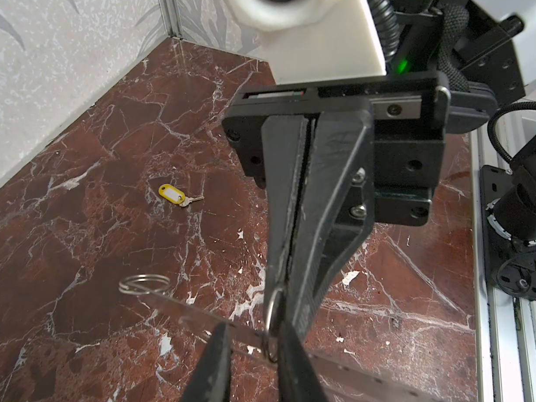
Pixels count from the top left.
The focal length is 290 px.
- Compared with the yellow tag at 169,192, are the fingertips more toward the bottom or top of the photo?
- bottom
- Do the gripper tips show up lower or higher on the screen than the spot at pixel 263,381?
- higher
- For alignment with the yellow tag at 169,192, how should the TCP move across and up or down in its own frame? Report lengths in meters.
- 0.129 m to the left and 0.151 m down
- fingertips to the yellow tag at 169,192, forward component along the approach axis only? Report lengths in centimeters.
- 34.4 cm
